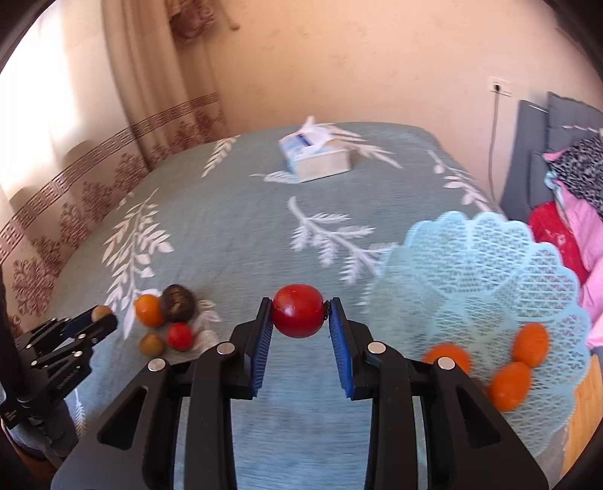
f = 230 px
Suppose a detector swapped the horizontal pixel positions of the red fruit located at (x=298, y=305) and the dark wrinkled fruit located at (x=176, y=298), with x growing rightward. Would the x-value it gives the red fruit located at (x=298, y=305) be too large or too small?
too small
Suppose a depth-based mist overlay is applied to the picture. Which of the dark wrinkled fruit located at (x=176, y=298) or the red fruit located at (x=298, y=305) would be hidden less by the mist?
the red fruit
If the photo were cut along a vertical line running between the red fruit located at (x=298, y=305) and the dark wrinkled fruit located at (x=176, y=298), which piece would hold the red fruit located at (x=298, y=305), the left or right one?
right
